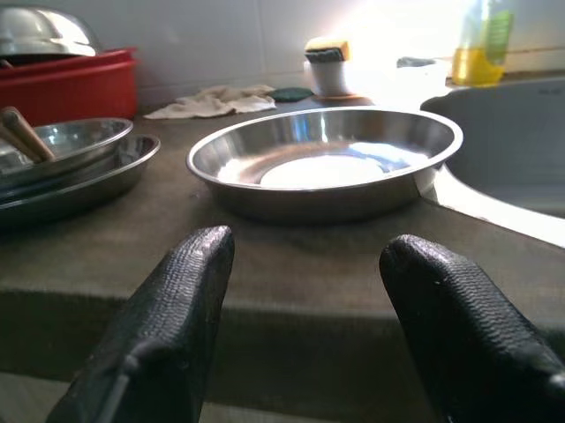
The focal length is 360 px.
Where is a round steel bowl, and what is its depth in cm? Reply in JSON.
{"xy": [338, 163], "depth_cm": 29.0}
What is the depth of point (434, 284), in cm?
7.4
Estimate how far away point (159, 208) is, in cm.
25.9
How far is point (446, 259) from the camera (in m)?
0.077
